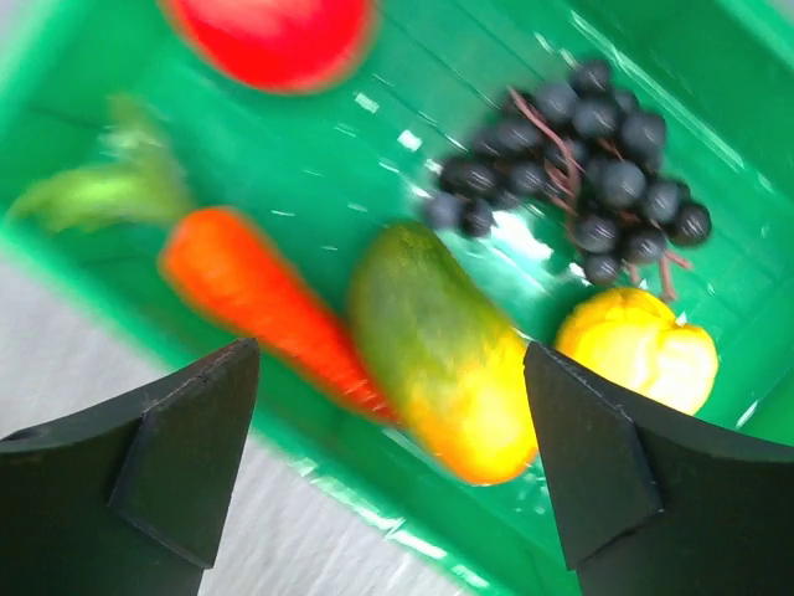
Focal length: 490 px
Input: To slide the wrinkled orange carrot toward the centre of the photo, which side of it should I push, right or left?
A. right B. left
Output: B
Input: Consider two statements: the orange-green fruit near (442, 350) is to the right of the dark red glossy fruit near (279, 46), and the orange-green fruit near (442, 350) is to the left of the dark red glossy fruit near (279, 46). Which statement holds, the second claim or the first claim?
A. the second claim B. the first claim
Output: B
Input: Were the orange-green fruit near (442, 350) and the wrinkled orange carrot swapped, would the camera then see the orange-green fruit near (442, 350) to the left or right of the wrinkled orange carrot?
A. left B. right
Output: A
